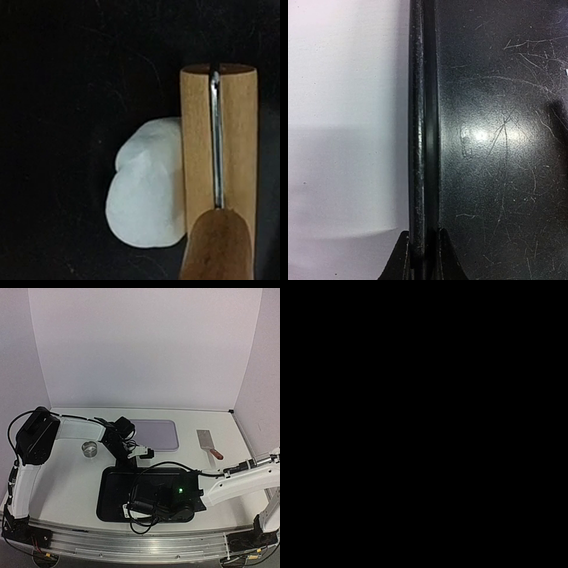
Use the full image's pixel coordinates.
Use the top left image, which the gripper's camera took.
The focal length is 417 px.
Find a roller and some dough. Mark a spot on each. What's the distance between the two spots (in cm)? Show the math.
Roller: at (234, 138), depth ≈ 15.5 cm
Dough: at (143, 199), depth ≈ 17.0 cm
Difference in the image plane ≈ 4.3 cm
Depth difference = 17.0 - 15.5 = 1.5 cm
Total distance = √(difference in the image plane² + depth difference²) = √(4.3² + 1.5²) = 4.6 cm
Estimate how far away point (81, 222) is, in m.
0.174
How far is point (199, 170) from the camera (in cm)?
16.1
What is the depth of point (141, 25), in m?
0.163
